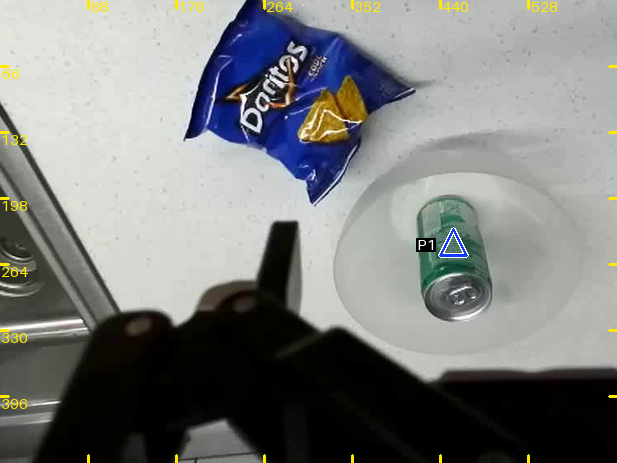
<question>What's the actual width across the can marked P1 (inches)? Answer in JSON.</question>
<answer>{"answer_in": 2.1}</answer>
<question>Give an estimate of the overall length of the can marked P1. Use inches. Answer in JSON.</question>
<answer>{"answer_in": 4.4}</answer>
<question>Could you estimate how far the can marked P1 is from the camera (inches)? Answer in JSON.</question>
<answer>{"answer_in": 19.2}</answer>
